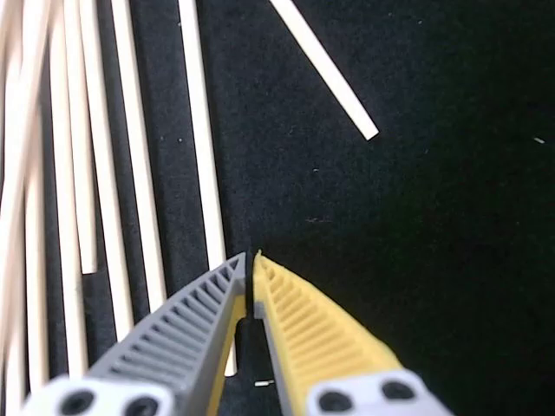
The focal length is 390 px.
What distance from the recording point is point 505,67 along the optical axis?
0.137 meters

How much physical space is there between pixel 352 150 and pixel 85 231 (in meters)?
0.102

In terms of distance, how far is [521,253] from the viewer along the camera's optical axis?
13.4cm

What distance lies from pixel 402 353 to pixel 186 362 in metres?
0.086

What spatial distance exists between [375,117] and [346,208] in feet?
0.111

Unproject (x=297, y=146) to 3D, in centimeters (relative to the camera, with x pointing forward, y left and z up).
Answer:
(14.2, -1.0, 2.0)

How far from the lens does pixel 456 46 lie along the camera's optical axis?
5.47 inches

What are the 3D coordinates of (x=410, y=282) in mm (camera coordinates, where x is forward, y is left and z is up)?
(137, -49, -27)

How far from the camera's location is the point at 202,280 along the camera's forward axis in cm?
11.2

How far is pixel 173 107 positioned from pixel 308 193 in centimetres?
5.9

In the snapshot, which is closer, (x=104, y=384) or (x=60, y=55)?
(x=104, y=384)

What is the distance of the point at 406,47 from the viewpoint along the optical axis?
0.140 m

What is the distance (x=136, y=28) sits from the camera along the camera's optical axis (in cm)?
14.9

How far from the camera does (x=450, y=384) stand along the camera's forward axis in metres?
0.134

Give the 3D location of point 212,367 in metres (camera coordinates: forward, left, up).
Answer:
(0.088, 0.012, -0.036)

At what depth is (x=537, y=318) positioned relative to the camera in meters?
0.133

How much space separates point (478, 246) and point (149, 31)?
0.141 m

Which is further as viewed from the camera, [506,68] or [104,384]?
[506,68]

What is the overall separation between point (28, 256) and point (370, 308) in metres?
0.127

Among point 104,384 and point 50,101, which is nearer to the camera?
point 104,384

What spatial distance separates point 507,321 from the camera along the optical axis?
5.25 inches
